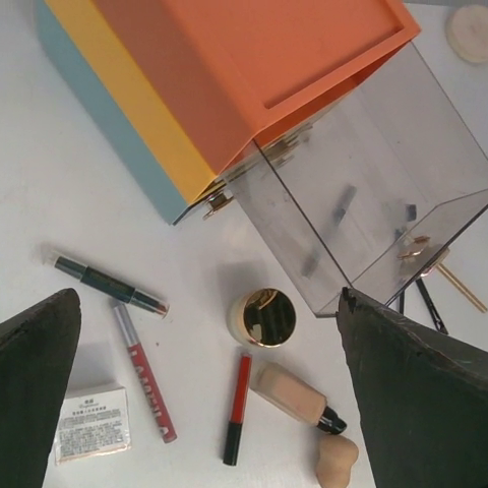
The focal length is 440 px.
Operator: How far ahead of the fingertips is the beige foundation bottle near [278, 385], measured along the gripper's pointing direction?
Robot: roughly 0.080 meters
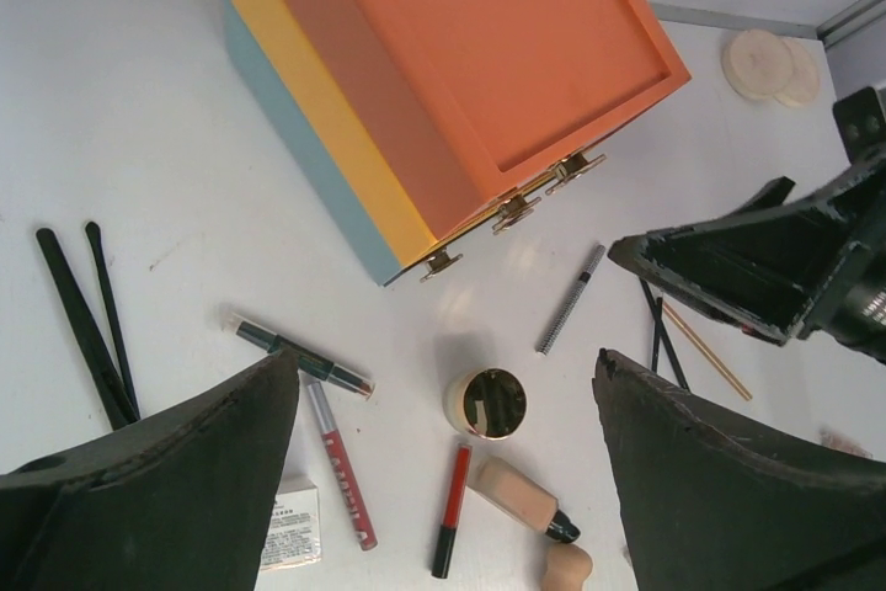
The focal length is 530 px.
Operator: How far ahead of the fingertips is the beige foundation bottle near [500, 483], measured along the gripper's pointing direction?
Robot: roughly 0.073 meters
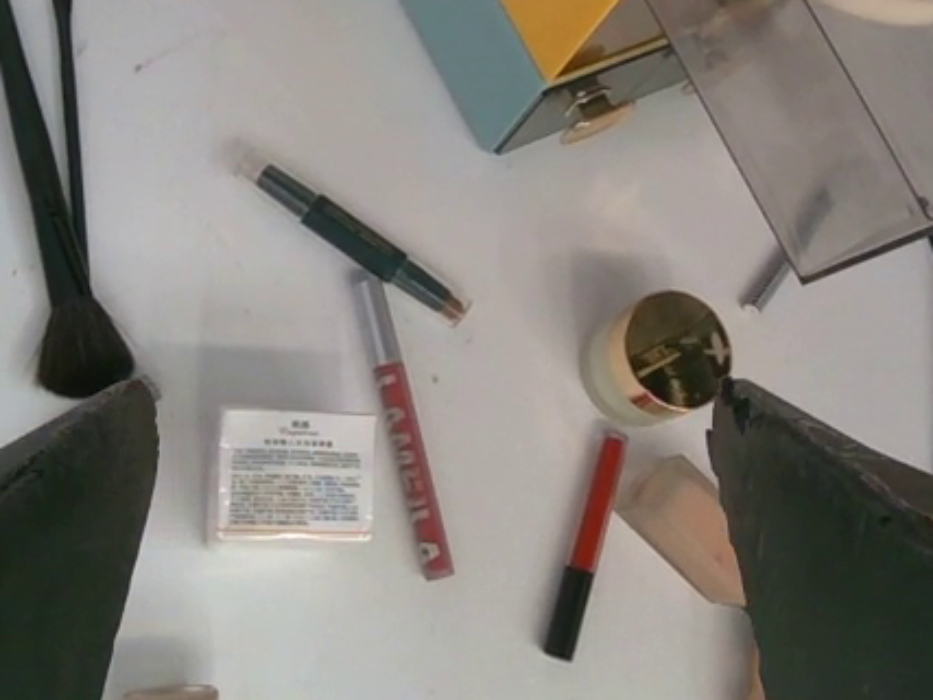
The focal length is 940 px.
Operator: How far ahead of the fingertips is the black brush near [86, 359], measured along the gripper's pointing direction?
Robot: roughly 0.133 meters
